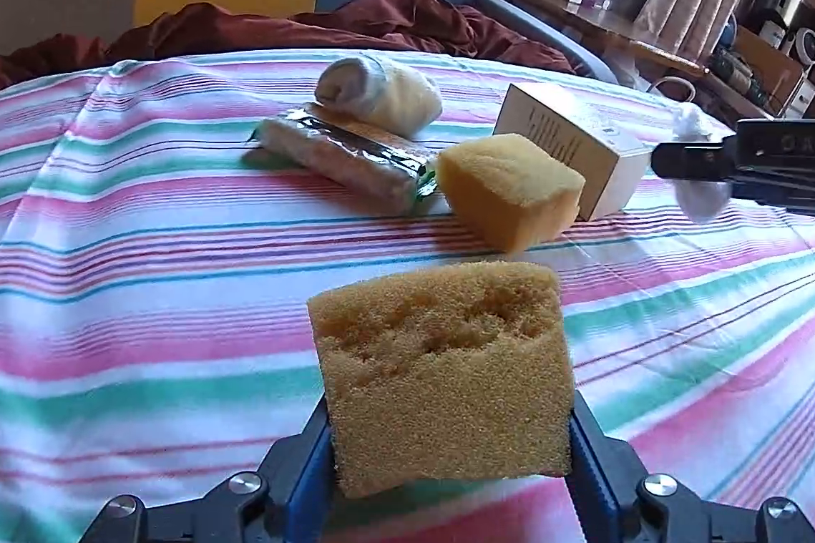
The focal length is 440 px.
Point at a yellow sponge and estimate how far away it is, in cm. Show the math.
Pixel: (443, 375)
Endpoints: (325, 392), (571, 362)
Size in the image = √((571 − 325)² + (392 − 362)²) = 248 px
Actual size ≈ 6.1 cm
Distance = focal length × actual size / size in the image = 440 × 6.1 / 248 = 10.8 cm
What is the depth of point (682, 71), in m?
1.033
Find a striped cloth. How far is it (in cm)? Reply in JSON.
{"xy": [139, 354], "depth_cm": 12.3}
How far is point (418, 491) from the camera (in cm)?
12.1
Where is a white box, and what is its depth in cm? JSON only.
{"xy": [575, 139], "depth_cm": 25.2}
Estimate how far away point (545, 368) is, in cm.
10.6
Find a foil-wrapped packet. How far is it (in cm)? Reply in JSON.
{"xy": [346, 161], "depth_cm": 21.1}
